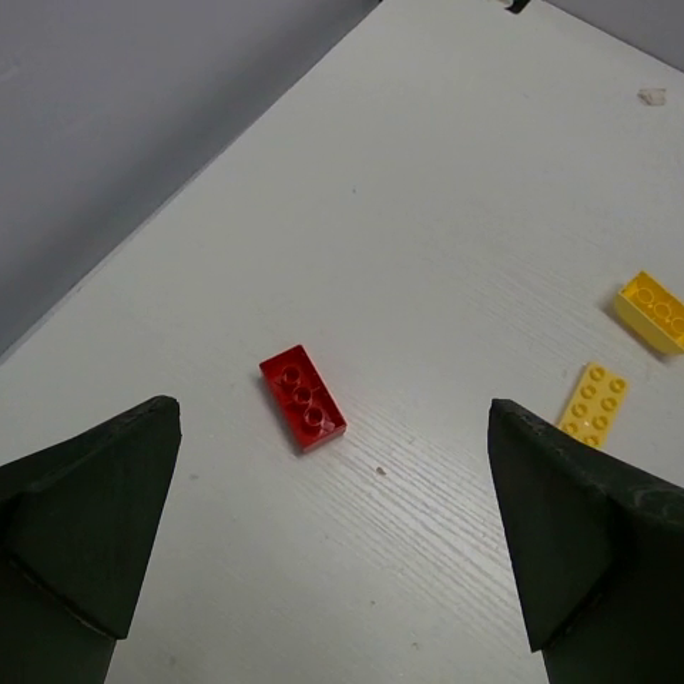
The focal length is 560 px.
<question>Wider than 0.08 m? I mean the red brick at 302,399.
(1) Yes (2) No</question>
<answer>(2) No</answer>
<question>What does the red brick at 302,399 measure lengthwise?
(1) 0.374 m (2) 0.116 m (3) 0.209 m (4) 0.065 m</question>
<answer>(4) 0.065 m</answer>
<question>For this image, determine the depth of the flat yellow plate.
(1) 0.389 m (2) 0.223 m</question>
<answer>(1) 0.389 m</answer>
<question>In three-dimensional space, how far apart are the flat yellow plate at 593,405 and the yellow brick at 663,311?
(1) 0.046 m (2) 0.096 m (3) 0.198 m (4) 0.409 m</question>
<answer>(2) 0.096 m</answer>
